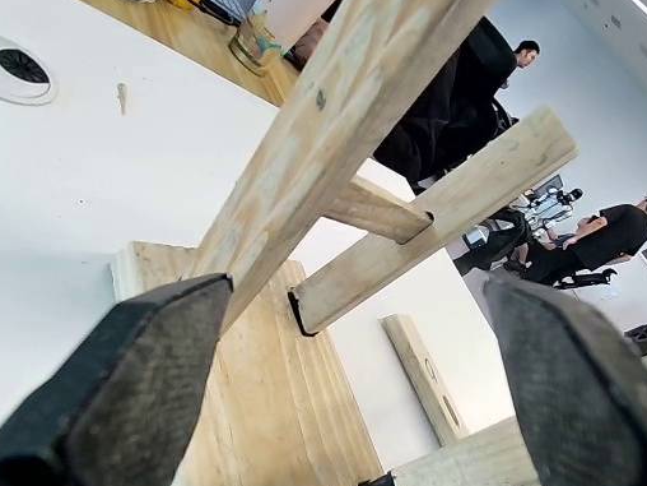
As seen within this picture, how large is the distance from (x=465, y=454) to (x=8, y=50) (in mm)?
377

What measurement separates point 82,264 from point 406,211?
179 mm

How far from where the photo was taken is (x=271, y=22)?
21.50 inches

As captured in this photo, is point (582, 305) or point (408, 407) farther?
point (408, 407)

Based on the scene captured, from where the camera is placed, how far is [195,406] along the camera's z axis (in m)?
0.08

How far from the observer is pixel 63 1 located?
1.077 ft

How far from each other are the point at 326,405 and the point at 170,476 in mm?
192

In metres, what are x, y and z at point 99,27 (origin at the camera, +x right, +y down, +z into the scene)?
(-0.191, -0.184, 0.347)

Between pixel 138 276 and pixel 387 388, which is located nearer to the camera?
pixel 138 276

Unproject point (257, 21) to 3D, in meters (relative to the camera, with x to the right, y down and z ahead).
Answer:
(-0.090, -0.309, 0.550)

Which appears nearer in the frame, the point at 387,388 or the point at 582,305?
the point at 582,305

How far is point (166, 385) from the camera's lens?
0.07 metres

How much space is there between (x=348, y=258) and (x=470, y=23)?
0.601ft

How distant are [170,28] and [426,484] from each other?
0.53 m

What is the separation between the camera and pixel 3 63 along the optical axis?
25.5 centimetres

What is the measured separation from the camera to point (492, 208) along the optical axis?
0.24 meters

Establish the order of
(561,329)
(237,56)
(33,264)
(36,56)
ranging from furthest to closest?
(237,56) → (36,56) → (33,264) → (561,329)

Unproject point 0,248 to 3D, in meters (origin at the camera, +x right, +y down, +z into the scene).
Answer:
(-0.153, 0.002, 0.194)

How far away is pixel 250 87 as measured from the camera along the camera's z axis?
0.55 meters

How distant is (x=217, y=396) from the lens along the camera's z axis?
0.20 metres

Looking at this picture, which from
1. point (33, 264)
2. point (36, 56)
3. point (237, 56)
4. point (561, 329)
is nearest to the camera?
point (561, 329)

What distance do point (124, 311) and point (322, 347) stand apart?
9.01 inches

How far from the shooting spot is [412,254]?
252 millimetres
